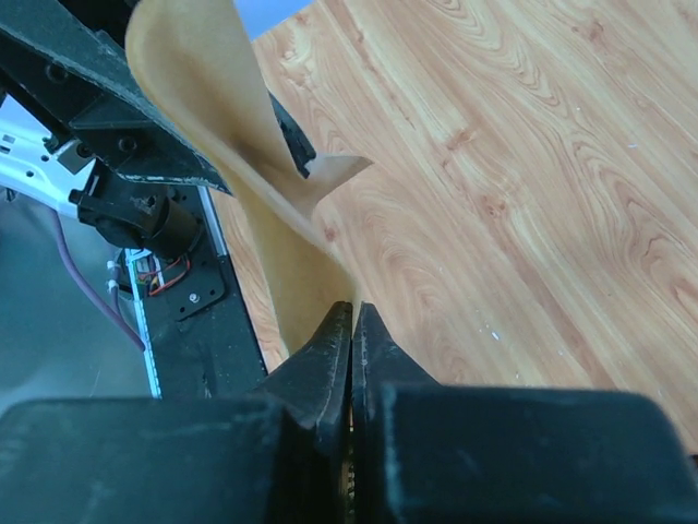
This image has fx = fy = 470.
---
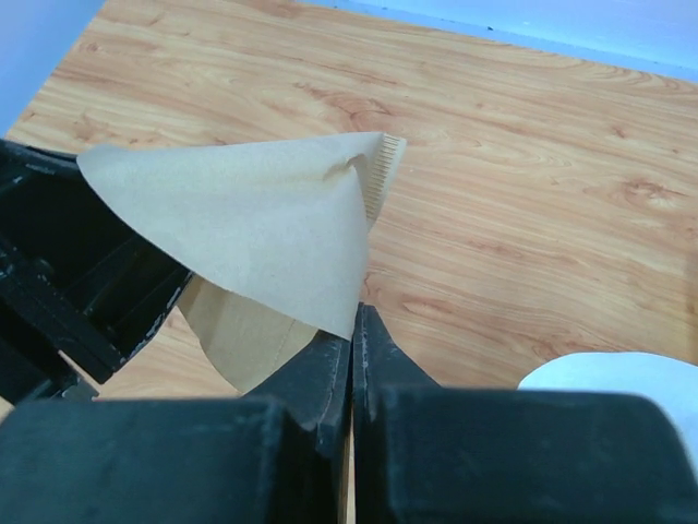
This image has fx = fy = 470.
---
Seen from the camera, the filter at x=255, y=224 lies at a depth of thirteen centimetres.
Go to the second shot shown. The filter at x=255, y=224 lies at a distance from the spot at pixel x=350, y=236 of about three centimetres.
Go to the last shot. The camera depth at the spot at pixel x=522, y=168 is forty-nine centimetres.
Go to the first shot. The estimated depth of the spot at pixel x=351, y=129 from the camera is fifty-five centimetres.
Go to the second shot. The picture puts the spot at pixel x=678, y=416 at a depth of eighteen centimetres.
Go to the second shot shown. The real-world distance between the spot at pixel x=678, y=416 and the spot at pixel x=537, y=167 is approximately thirty-five centimetres.
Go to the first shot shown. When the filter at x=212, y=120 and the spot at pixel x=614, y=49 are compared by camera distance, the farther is the spot at pixel x=614, y=49.
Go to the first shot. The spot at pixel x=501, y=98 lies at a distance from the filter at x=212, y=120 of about forty-four centimetres.
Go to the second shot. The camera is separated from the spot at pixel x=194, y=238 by thirteen centimetres.
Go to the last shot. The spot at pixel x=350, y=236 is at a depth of fourteen centimetres.
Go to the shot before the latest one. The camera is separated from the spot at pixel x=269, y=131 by thirteen centimetres.
